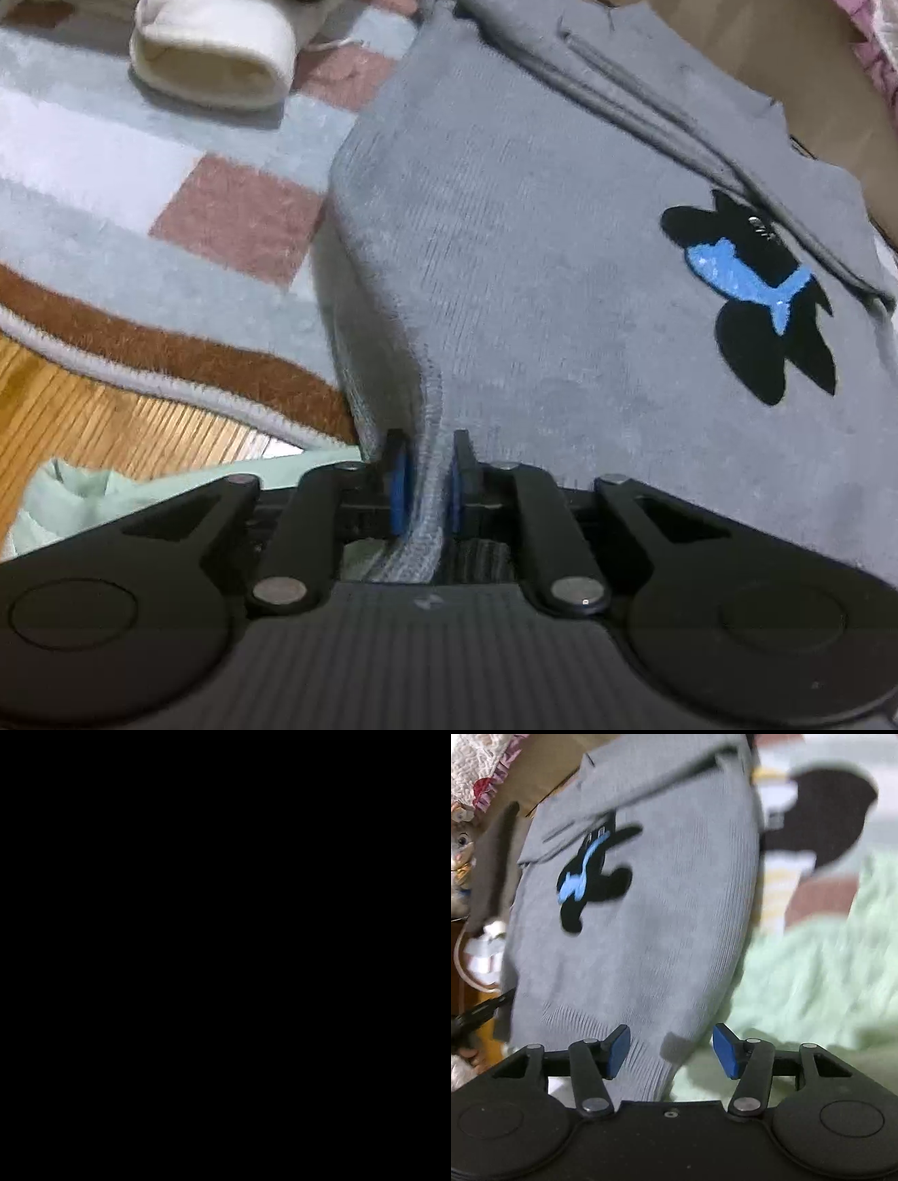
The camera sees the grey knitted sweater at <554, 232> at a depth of 26.6 centimeters.
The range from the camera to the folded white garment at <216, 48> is 19.3 centimeters.
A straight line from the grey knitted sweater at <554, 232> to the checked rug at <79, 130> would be 27.2 centimeters long.
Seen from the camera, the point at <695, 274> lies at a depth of 29.8 centimeters.
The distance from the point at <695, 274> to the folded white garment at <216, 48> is 30.7 centimeters.
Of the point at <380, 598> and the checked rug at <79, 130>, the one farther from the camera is the checked rug at <79, 130>.
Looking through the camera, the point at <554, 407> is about 21.5 centimeters away.
